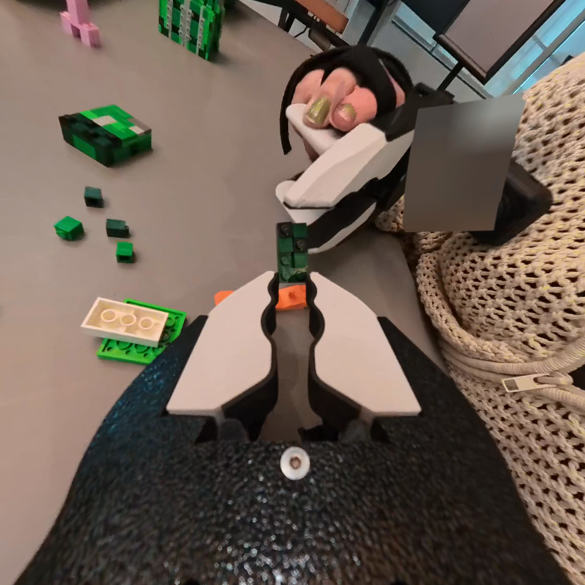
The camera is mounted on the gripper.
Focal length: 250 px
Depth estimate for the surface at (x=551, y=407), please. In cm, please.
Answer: It's about 15.0 centimeters away.
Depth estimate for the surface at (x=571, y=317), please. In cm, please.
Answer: It's about 14.1 centimeters away.
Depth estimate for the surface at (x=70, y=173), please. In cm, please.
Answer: It's about 16.6 centimeters away.
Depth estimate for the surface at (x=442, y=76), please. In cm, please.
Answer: It's about 332.8 centimeters away.
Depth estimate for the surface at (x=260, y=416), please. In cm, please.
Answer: It's about 7.5 centimeters away.
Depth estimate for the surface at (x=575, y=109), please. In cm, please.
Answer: It's about 17.2 centimeters away.
